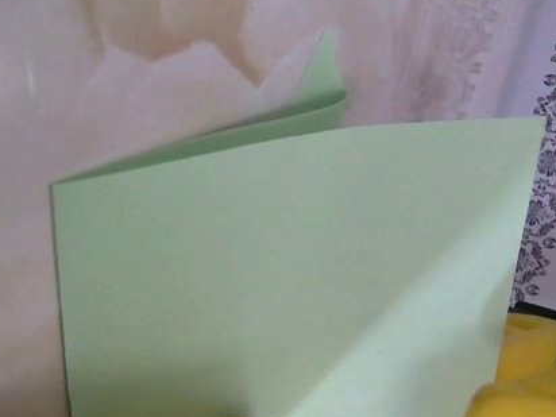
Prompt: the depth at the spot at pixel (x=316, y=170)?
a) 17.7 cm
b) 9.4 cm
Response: b)

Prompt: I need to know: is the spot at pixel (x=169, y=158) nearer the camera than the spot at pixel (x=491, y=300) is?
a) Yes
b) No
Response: a)

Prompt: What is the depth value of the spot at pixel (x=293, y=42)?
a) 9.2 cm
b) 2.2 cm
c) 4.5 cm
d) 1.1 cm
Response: a)

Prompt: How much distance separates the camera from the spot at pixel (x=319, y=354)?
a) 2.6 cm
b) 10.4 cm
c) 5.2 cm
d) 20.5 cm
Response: b)

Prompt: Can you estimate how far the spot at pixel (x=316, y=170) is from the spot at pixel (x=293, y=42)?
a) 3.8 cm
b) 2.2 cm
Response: b)

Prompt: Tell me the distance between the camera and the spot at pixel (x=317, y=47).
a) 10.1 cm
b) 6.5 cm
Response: a)

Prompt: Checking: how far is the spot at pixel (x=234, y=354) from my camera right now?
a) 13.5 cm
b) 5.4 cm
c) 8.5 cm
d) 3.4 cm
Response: c)

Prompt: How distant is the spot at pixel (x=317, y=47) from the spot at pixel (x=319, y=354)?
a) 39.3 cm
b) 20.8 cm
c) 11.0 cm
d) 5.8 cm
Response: d)

